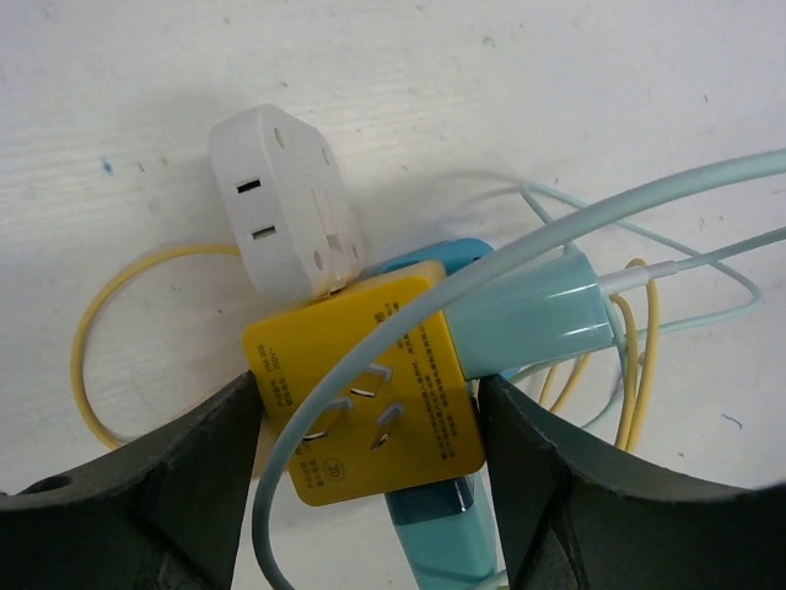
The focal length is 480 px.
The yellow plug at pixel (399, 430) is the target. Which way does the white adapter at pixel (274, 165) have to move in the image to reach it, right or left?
Right

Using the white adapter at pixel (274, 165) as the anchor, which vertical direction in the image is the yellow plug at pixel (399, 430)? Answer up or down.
Down

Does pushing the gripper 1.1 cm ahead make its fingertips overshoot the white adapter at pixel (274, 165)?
No

